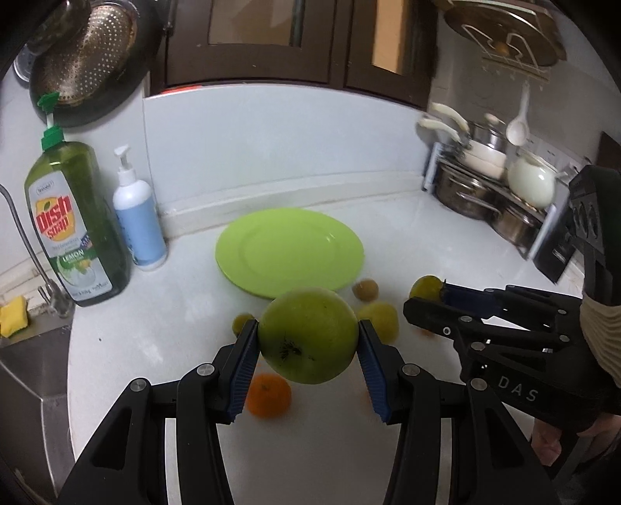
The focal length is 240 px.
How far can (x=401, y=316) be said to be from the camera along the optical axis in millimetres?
288

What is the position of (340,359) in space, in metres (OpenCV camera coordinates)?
(0.015, 0.042, 0.097)

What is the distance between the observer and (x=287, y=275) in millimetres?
326

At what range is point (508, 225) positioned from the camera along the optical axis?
488 mm

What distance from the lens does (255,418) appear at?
18.1cm

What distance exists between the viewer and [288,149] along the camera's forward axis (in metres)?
0.417

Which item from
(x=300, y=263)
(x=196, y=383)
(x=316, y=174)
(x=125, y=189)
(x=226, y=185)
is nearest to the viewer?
(x=196, y=383)

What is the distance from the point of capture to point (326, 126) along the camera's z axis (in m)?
0.422

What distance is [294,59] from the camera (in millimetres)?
352

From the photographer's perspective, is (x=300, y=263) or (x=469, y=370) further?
(x=300, y=263)

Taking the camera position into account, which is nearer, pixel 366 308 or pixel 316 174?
pixel 366 308

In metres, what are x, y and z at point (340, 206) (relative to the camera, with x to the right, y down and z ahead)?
(0.074, -0.127, 0.517)

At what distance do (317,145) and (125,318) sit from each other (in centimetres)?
45.2

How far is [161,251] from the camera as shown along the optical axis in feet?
1.039

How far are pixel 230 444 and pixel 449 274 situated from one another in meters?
0.404

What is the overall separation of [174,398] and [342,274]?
0.276 metres

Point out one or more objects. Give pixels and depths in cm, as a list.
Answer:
- worktop [155, 341]: 22.7 cm
- empty green plate [289, 250]: 36.9 cm
- big green apple [309, 336]: 9.5 cm

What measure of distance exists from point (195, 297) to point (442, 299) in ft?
0.920
